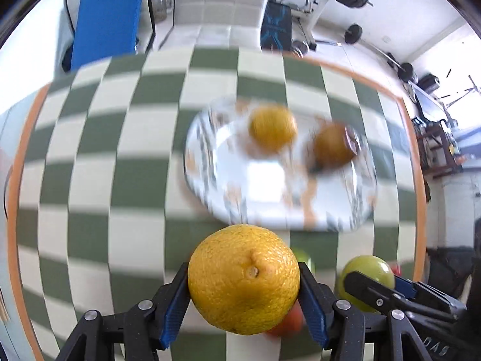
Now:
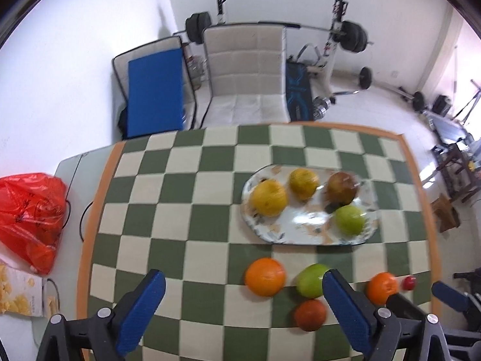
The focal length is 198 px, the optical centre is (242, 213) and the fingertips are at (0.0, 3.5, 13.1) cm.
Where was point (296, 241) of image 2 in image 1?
[263, 213]
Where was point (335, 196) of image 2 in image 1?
[326, 156]
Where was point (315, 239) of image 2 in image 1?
[292, 213]
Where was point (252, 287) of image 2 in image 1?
[201, 279]
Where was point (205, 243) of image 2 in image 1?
[133, 212]
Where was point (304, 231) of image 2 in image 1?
[276, 200]
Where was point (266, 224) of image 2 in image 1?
[218, 185]
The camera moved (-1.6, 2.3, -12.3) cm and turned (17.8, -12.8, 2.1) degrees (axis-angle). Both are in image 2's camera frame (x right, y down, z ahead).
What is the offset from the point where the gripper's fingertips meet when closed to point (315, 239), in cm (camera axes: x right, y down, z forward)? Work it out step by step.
In image 1: (292, 213)
Lens distortion: small
With the camera's turn undone = (292, 213) rotated by (-17.8, 12.8, -2.1) degrees = (348, 277)
Shift in y = 277 - 239 = 38 px
Pixels from centre = 277 - 213 = 64 px
Depth = (focal length · move down - pixels from centre · move ahead) / shift = (198 · 2.3 - 64 · (-12.3)) / 38 = (455.4 - (-787.2)) / 38 = 1242.6 / 38 = 32.7 cm
Right of the camera ≈ 12.7 cm
Down from the camera ≈ 4.5 cm
Offset = (right, down, depth) - fingertips = (12.7, 4.5, 32.7) - (0.0, 3.5, 13.1) = (12.7, 1.0, 19.6) cm
Between the fingers? no
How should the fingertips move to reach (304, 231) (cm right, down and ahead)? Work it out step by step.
In image 1: (276, 200)
Lens distortion: small
With the camera's turn undone = (276, 200) rotated by (-17.8, 12.8, -2.1) degrees = (327, 262)
Shift in y = 262 - 231 = 31 px
Pixels from centre = 262 - 213 = 49 px
Depth = (focal length · move down - pixels from centre · move ahead) / shift = (198 · 2.3 - 49 · (-12.3)) / 31 = (455.4 - (-602.7)) / 31 = 1058.1 / 31 = 34.1 cm
Right of the camera ≈ 11.0 cm
Down from the camera ≈ 3.3 cm
Offset = (right, down, depth) - fingertips = (11.0, 3.3, 34.1) - (0.0, 3.5, 13.1) = (11.0, -0.2, 21.0) cm
Between the fingers? no
